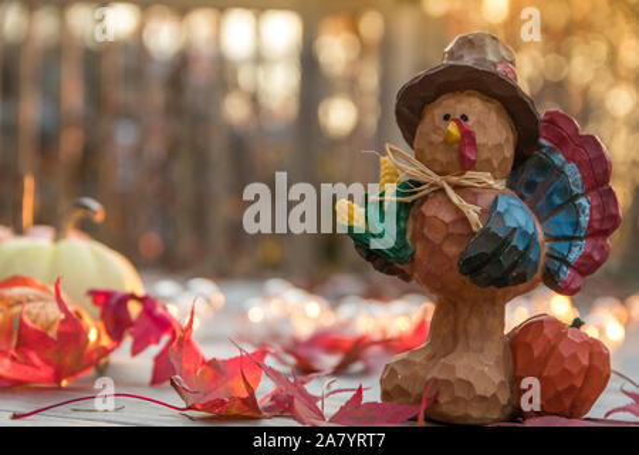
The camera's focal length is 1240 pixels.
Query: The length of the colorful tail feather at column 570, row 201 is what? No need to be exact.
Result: 7 cm.
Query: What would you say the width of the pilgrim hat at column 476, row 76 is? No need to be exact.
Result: 5 cm.
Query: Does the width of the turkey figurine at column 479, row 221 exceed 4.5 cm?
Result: Yes.
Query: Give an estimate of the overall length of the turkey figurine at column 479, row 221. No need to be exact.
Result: 15 cm.
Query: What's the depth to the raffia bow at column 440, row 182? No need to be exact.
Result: 49 cm.
